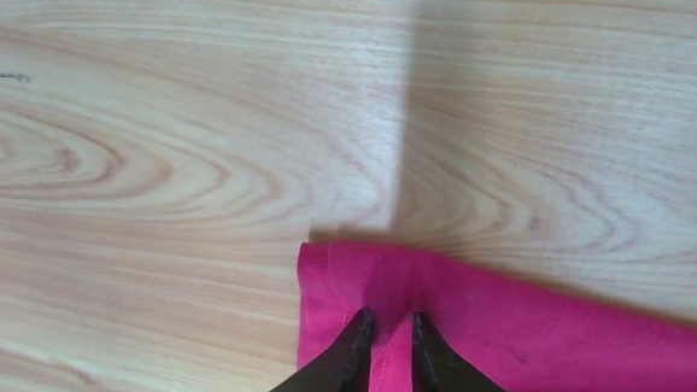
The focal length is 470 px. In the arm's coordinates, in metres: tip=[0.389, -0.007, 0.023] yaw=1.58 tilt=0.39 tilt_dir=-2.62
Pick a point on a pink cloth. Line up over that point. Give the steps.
Pink cloth: at (574, 356)
Going straight down, the gripper lands at: (392, 320)
Error right in the image ~ 0.058 m
Error up in the image ~ -0.007 m
Image right, in the arm's axes = (cos(yaw), sin(yaw)) = (cos(1.58), sin(1.58)) = (-0.009, 1.000)
Image up, in the arm's axes = (-sin(yaw), cos(yaw)) = (-1.000, -0.009)
Move = error right * image right + error up * image up = 0.058 * (-0.009, 1.000) + (-0.007) * (-1.000, -0.009) = (0.006, 0.058) m
Target = tip + move = (0.389, -0.007) + (0.006, 0.058) = (0.395, 0.051) m
Length of the move = sqrt(0.006**2 + 0.058**2) = 0.058 m
Lined up already (within 0.02 m)? 0.058 >= 0.02, so no
